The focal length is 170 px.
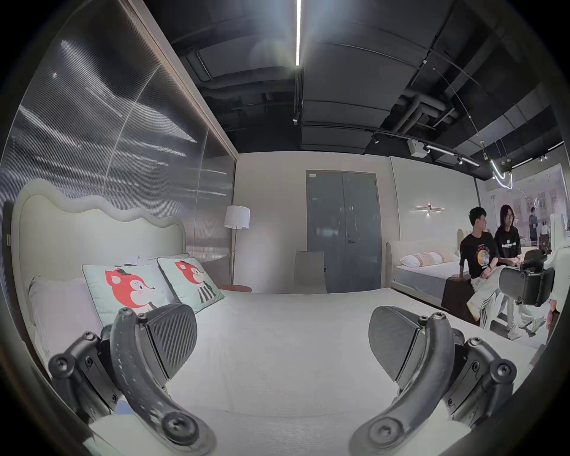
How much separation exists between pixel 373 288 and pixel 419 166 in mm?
2954

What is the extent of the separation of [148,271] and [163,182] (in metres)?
0.940

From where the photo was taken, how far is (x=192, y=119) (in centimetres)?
154.4

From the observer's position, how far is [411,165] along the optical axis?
2.958 m

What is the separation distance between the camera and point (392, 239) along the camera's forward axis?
2.864m

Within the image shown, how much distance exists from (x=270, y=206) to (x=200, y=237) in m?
1.463

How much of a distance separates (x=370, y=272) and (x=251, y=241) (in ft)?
7.458

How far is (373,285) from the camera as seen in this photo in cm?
281.0

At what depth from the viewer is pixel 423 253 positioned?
2362mm

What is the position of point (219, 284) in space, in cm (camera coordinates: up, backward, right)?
(-85.2, -230.8, -98.5)

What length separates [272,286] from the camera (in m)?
2.877

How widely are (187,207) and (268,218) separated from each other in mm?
1569

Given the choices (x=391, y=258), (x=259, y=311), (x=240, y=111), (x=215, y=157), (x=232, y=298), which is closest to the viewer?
(x=259, y=311)

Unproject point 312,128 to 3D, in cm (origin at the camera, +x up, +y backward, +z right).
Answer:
(163.9, -244.7, 45.1)

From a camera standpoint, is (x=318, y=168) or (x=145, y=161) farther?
(x=318, y=168)

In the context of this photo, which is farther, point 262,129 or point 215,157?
point 262,129

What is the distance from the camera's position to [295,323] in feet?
2.614

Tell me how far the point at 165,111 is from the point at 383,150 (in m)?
3.914

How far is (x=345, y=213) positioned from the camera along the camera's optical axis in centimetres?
296.9

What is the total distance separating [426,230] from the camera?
2794mm

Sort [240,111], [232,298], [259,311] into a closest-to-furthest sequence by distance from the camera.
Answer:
1. [259,311]
2. [232,298]
3. [240,111]

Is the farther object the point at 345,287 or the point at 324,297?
the point at 345,287

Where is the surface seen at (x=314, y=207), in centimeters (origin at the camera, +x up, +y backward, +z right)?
(36.9, -300.8, 52.2)
